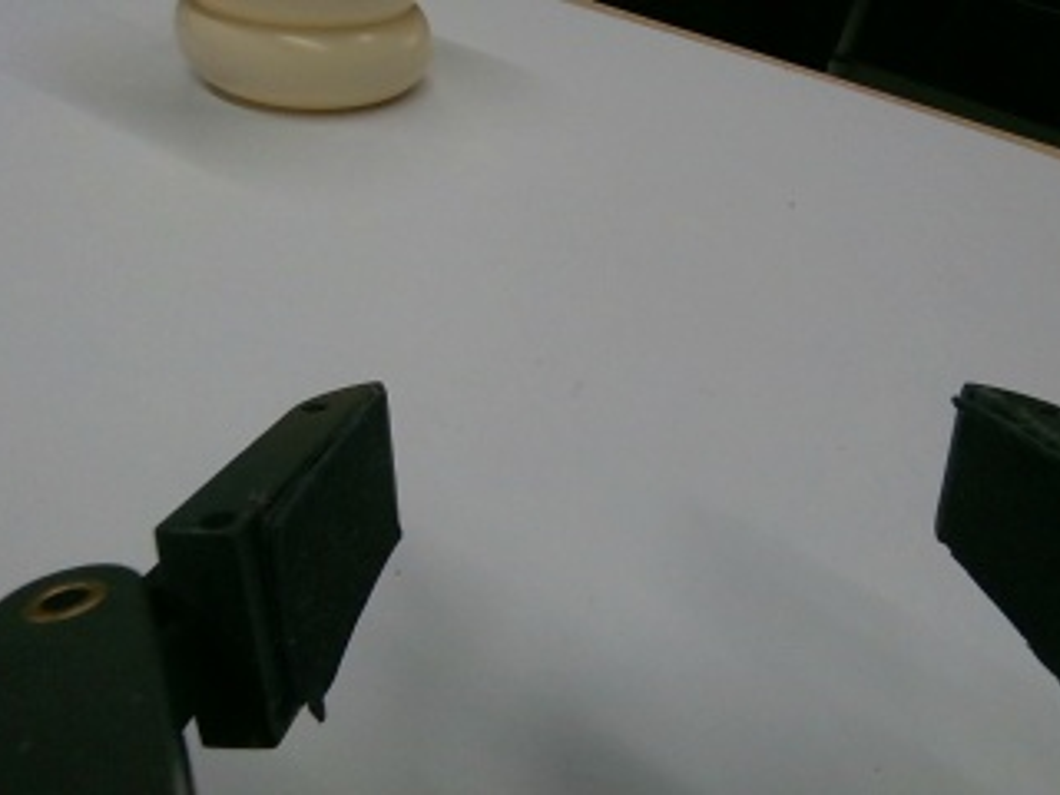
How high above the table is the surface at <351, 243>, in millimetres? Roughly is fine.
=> 0 mm
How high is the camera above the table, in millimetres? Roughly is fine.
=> 130 mm
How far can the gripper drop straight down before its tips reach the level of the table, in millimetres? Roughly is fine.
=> 51 mm
